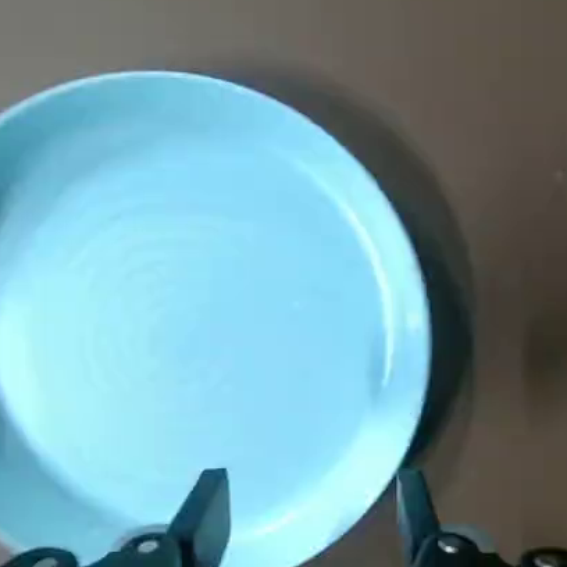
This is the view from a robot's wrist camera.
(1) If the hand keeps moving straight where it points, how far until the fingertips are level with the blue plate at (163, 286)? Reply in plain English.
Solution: That'd be 51 millimetres.
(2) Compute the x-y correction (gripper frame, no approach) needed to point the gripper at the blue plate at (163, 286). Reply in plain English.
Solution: To line the gripper up with the blue plate at (163, 286) in its own frame, it should move 59 millimetres to the left and 55 millimetres up.
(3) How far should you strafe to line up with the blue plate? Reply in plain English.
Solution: 59 millimetres to the left to line up with the blue plate.
